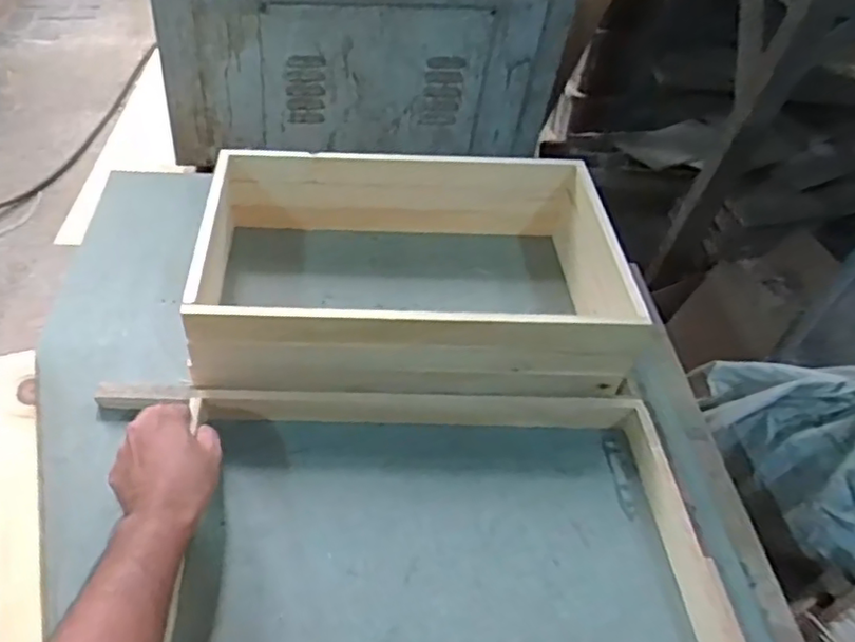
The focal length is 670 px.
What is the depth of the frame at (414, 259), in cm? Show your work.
Edges: (179, 306), (651, 318)
Real span ≈ 46.2 cm
Span in the image = √((651 − 179)² + (318 − 306)²) = 472 px
Depth = focal length × real span / span in the image = 670 × 46.2 / 472 = 65.6 cm
